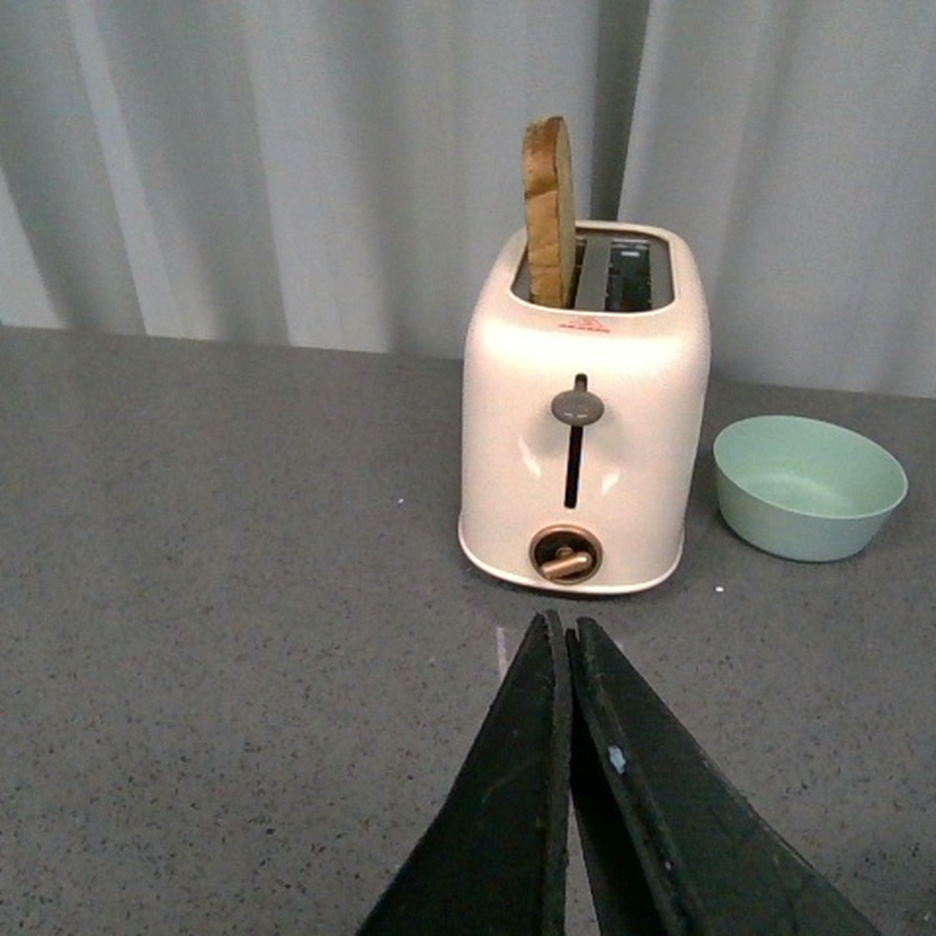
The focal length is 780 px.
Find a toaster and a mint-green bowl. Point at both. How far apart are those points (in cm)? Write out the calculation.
Toaster: at (582, 394), depth ≈ 35.2 cm
Mint-green bowl: at (808, 488), depth ≈ 54.3 cm
Offset in the image plane ≈ 18.7 cm
Depth offset = 54.3 - 35.2 = 19.1 cm
Total distance = √(offset in the image plane² + depth offset²) = √(18.7² + 19.1²) = 26.7 cm
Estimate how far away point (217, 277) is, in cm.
73.4
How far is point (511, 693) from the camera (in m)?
0.081
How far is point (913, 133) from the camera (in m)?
0.569
